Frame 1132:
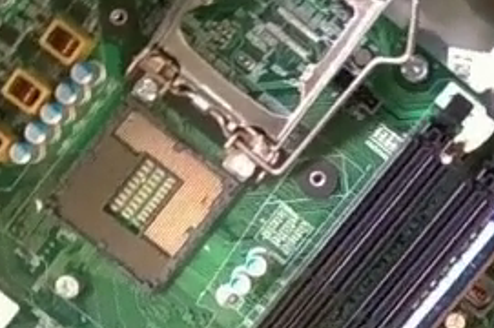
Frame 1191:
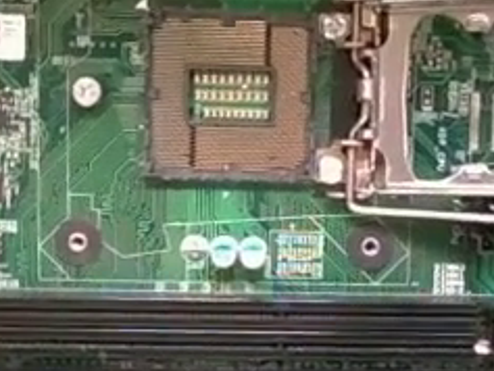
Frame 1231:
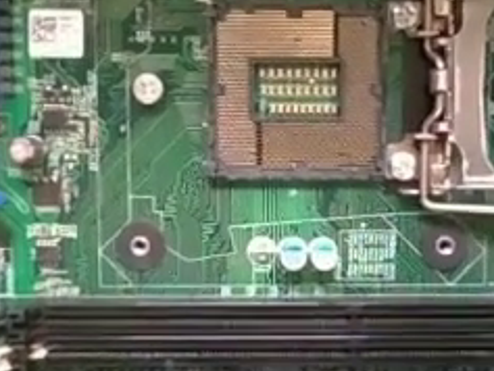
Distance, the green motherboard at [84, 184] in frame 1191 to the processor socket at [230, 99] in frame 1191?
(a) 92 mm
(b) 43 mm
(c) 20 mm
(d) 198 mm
b
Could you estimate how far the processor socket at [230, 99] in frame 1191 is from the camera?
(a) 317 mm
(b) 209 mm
b
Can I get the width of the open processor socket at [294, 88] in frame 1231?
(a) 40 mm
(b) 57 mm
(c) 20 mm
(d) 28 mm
a
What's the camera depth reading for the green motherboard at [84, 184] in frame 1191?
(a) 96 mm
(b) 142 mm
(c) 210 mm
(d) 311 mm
c
